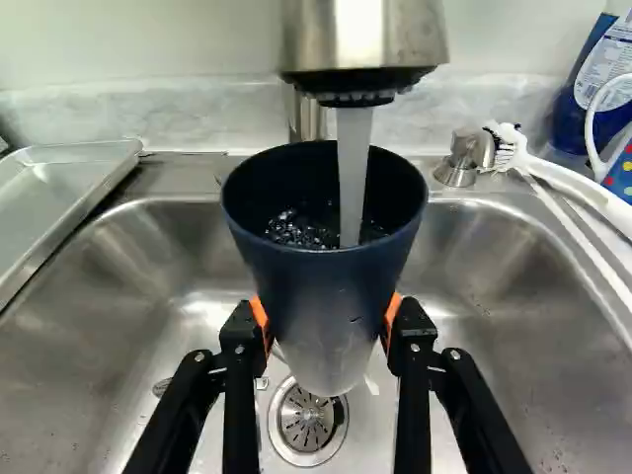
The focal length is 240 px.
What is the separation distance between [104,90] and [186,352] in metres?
0.40

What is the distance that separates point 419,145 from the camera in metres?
0.37

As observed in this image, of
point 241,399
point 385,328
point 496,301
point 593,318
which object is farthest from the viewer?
point 496,301

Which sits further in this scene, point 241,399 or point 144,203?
point 144,203

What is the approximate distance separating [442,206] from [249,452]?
307 mm

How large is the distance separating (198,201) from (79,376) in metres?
0.25

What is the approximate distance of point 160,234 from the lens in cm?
32.4

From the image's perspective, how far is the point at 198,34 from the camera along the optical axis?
0.29 metres

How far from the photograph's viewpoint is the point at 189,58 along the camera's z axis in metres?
0.31

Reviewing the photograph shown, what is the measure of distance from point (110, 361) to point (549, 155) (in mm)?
676

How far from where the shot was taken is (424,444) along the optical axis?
0.269 ft

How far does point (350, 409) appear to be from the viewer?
0.33m

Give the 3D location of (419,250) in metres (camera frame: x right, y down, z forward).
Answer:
(0.138, 0.006, 0.346)

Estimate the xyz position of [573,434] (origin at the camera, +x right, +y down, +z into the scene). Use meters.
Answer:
(0.234, 0.179, 0.209)

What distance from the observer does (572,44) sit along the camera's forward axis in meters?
0.29

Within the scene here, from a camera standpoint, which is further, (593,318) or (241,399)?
(593,318)

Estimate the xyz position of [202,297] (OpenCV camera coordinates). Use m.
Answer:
(-0.213, 0.090, 0.410)

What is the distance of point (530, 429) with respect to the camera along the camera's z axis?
258 mm

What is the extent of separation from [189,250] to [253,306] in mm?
275

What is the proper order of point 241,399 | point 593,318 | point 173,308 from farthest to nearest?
point 173,308 > point 593,318 > point 241,399

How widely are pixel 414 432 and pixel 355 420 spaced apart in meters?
0.29

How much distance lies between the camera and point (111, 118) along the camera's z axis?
34.8 cm

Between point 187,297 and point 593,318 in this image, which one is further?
point 187,297
